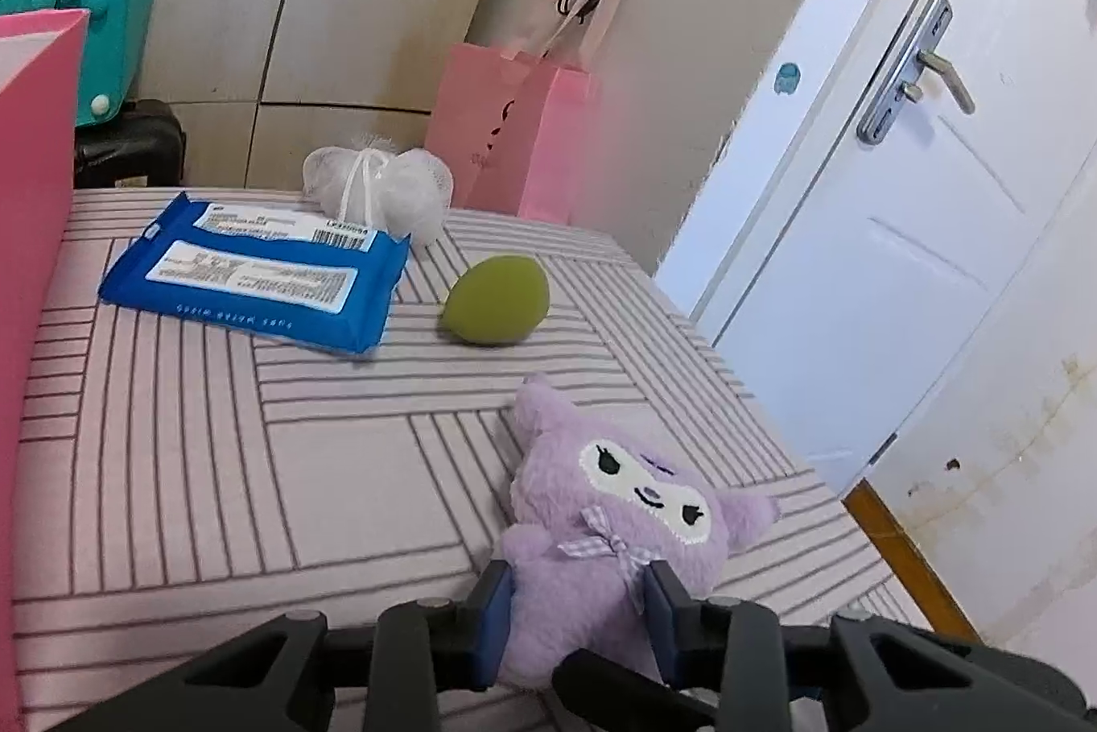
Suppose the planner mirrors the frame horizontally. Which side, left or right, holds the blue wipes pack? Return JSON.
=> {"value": "right"}
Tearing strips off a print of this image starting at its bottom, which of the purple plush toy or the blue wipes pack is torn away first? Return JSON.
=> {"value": "the purple plush toy"}
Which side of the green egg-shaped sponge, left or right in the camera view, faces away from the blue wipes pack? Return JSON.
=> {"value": "right"}
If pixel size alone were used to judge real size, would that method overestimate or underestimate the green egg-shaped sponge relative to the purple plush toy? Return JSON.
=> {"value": "underestimate"}
